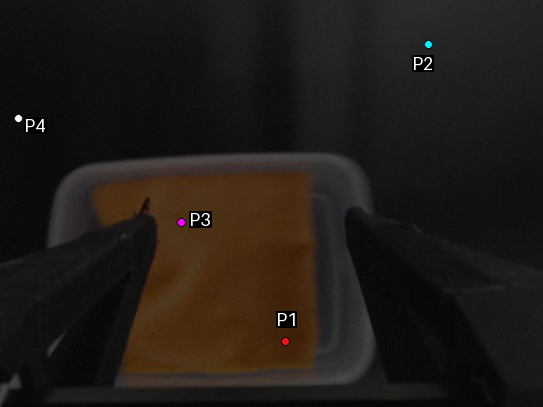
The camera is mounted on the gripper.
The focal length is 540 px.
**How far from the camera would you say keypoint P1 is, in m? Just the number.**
0.38

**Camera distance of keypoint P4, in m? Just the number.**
0.42

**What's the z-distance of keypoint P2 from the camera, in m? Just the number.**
0.44

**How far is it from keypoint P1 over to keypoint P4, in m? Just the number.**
0.27

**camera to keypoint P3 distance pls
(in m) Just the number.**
0.40

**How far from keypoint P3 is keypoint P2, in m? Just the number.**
0.25

